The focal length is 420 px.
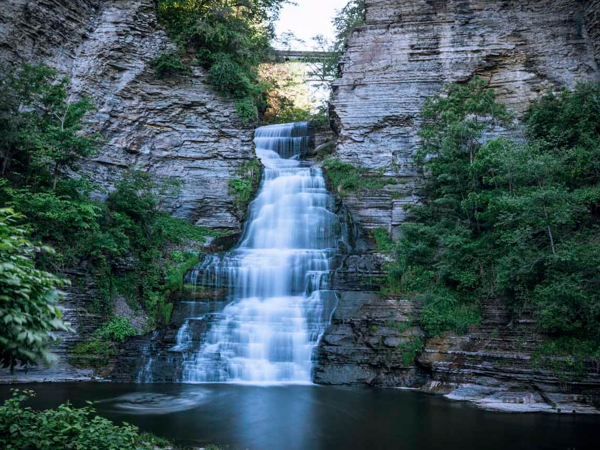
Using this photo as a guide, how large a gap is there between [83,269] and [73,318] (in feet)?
6.81

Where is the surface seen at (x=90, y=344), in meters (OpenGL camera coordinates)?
(-7.77, -4.44, -15.40)

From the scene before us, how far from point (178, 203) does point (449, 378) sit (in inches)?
649

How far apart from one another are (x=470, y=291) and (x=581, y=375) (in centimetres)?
481

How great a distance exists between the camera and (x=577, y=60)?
2333 cm

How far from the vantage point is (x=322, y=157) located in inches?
1066

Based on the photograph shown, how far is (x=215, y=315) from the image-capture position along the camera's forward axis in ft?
56.1

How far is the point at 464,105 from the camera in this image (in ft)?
71.8

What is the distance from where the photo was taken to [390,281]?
17.8 meters

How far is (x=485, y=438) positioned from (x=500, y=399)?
385cm

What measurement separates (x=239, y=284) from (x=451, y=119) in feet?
43.0

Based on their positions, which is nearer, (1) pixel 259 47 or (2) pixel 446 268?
(2) pixel 446 268

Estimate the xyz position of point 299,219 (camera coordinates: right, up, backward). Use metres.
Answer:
(-0.03, 0.29, -22.13)

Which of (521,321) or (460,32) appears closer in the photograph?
(521,321)

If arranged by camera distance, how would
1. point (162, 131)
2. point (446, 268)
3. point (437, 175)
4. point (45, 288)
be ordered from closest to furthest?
point (45, 288)
point (446, 268)
point (437, 175)
point (162, 131)

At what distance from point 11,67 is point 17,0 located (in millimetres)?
5362

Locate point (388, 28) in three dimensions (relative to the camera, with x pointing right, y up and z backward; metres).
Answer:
(5.53, 12.27, -26.86)

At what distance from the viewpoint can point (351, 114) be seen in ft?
85.6

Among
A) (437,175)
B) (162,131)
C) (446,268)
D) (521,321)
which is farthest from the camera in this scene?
(162,131)

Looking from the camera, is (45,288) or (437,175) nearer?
(45,288)

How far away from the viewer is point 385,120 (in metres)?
25.6

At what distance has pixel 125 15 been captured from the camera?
2497 centimetres

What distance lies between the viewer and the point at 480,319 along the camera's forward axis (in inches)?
603
